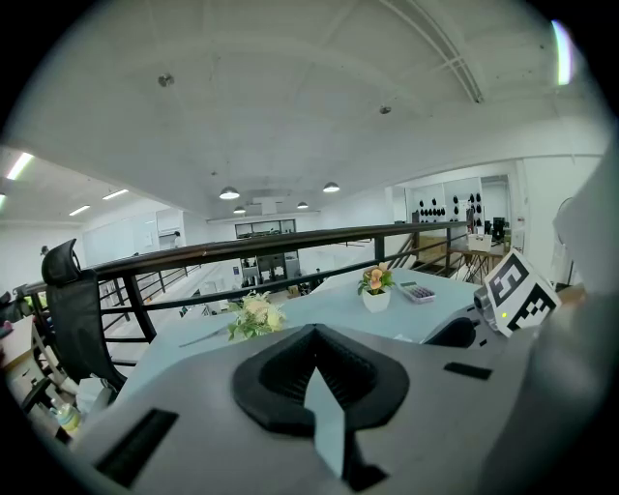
Q1. How far back from the lens is point (x=310, y=154)?
1) 3.77 meters
2) 8.27 meters
A1. 1)

Q2. How far back from the lens is point (x=397, y=323)?
1) 0.34 meters
2) 0.18 meters
A2. 1)

Q3. How far back from the lens is point (x=262, y=123)?
1) 0.83 meters
2) 2.37 meters
3) 1.17 meters
4) 1.67 meters
A3. 2)

Q4. How far back from the lens is point (x=430, y=291)?
1) 0.43 meters
2) 0.25 meters
A4. 1)

Q5. How far back from the lens is point (x=279, y=245)?
1) 0.62 meters
2) 0.37 meters
A5. 1)

Q6. How far back from the lens is point (x=254, y=123)?
1) 4.24 meters
2) 2.32 meters
A6. 2)

Q7. Would you say point (x=400, y=201) lies more than 10 meters from where the camera is?
1) No
2) Yes
A7. 1)

